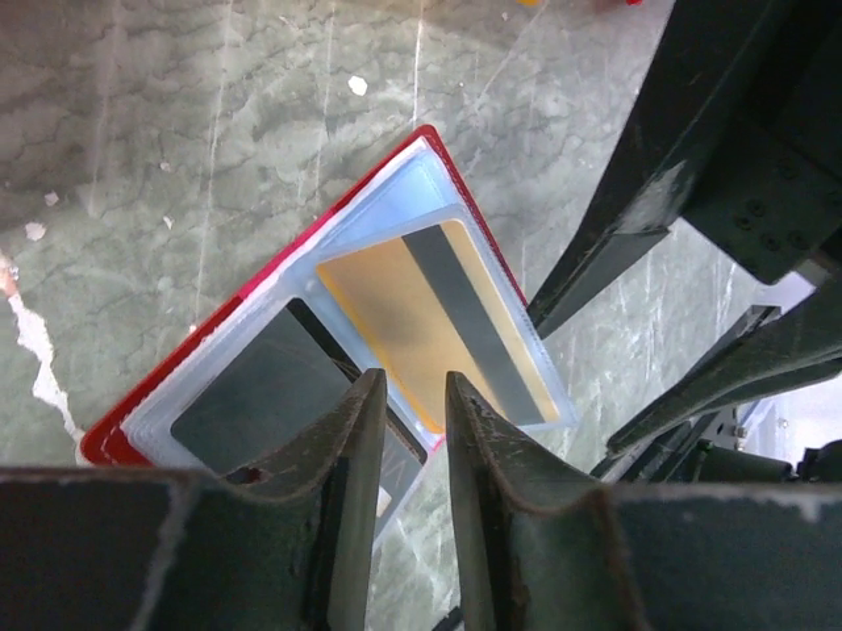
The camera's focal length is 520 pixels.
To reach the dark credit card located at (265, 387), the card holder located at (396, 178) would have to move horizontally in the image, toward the left.
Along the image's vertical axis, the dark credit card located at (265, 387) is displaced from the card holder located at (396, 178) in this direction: down.
